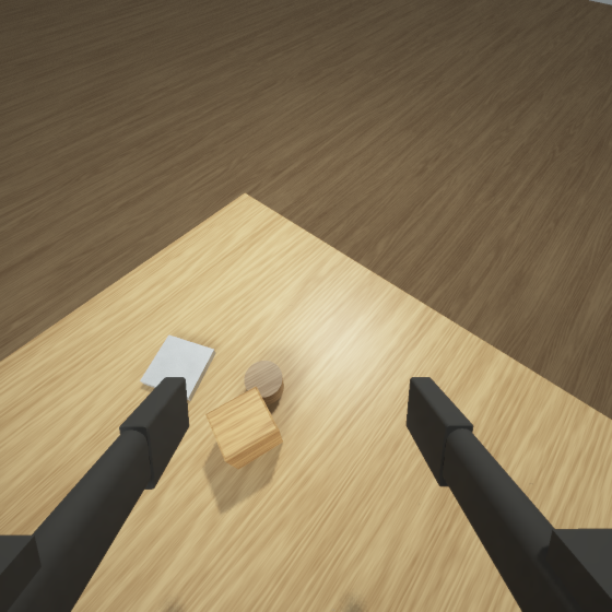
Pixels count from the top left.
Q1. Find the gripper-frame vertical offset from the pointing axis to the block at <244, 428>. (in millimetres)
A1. 59mm down

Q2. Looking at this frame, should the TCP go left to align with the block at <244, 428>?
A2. Yes

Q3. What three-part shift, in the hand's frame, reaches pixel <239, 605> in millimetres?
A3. 38mm to the left, 163mm down, 38mm forward

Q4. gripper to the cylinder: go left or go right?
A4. Left

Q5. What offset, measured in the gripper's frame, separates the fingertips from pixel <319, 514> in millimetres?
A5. 14mm to the right, 128mm down, 71mm forward

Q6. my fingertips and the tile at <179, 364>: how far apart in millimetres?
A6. 185mm

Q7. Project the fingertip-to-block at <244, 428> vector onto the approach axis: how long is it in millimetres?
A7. 70mm

